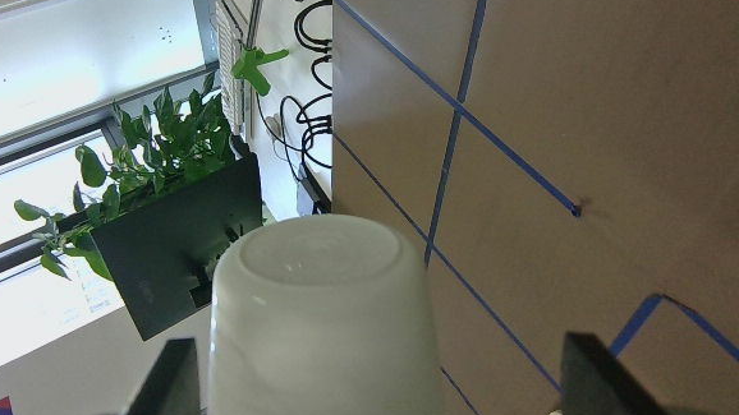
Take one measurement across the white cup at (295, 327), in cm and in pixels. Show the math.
Real size ~ 5.6 cm
Edges: (211, 327), (432, 327)
Apparent size = 432 - 211 = 221 px
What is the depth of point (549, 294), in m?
0.59
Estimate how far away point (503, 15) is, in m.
0.49
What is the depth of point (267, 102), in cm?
135.8
